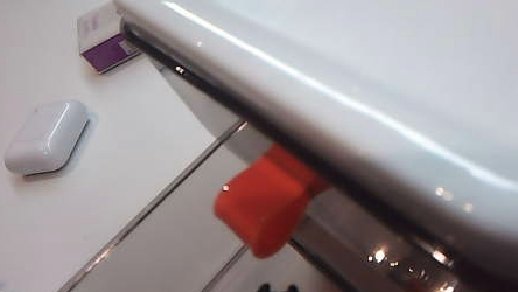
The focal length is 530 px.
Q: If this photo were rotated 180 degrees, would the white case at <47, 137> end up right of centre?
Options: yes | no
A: yes
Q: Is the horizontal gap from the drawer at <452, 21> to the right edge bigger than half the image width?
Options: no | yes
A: no
